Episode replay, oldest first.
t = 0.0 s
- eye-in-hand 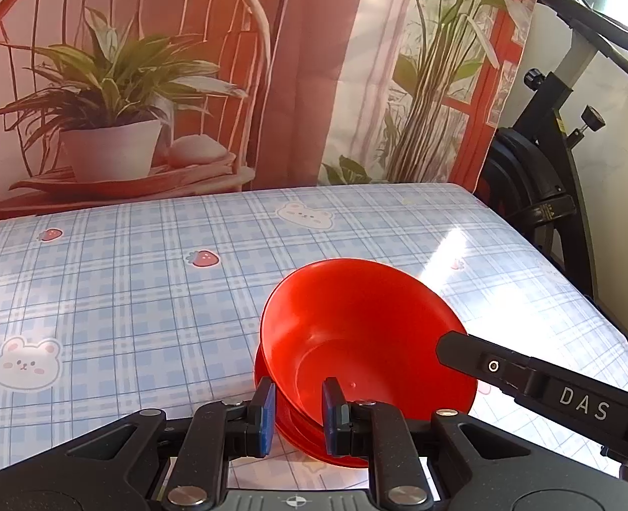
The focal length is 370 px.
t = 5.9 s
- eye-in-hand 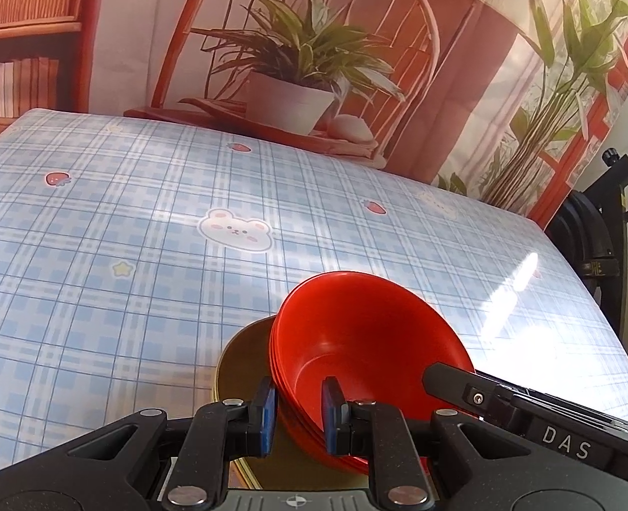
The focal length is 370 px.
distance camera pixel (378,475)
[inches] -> 2.4in
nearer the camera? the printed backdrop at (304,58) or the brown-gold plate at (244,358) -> The brown-gold plate
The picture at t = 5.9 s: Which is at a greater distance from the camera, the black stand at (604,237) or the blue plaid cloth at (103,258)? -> The black stand
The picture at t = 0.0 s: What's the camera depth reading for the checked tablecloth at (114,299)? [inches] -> 11.2in
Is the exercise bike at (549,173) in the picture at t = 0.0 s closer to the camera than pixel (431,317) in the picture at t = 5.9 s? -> No
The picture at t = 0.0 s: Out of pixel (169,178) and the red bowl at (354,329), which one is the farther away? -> Pixel (169,178)
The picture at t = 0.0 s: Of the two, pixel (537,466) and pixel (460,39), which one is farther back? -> Pixel (460,39)
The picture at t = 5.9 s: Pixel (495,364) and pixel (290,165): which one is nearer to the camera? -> Pixel (495,364)
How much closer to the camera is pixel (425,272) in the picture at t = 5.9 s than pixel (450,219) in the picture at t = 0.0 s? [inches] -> 4.3in
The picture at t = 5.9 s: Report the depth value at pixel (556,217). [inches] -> 35.8in
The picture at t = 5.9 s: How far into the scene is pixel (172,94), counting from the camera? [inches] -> 20.6in
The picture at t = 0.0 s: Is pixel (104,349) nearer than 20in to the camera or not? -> Yes
